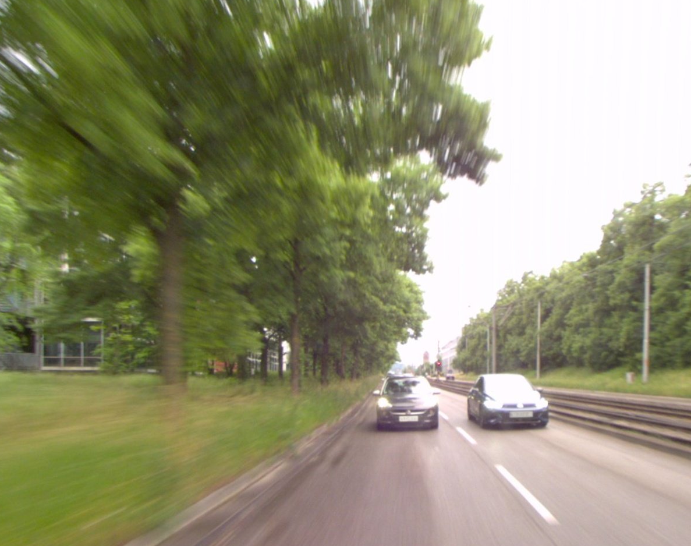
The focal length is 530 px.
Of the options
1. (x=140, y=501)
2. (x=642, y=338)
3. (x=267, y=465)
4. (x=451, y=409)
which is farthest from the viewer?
(x=642, y=338)

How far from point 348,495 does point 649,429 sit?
10.9 m

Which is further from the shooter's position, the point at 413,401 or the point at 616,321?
the point at 616,321

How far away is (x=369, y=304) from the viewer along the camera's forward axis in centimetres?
1965

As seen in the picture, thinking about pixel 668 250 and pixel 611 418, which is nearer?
pixel 611 418

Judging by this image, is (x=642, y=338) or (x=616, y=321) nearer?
(x=642, y=338)

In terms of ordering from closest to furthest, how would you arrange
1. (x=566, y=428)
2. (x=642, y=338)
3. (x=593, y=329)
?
(x=566, y=428) < (x=642, y=338) < (x=593, y=329)

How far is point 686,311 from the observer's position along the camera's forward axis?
3489cm

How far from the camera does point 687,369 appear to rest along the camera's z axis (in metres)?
35.5

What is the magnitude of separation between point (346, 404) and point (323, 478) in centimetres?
1091

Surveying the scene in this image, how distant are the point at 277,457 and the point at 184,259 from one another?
368cm

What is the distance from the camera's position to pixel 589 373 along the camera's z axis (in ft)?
171

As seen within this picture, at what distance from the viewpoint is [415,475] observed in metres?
8.01

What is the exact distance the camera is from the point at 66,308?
23.0 m

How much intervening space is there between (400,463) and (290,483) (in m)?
2.65

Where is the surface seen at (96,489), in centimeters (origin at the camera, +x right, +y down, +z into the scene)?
(-210, 185, 455)

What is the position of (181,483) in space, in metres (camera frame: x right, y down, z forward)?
(-1.50, 1.95, 4.86)

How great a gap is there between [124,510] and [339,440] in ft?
30.0

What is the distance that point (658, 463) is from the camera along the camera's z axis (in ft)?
26.1

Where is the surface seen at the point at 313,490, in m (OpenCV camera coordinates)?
(-0.45, 3.14, 7.36)

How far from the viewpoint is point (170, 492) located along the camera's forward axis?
5.00 m

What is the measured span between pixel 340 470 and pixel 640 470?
5.05 m

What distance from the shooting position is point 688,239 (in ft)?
130
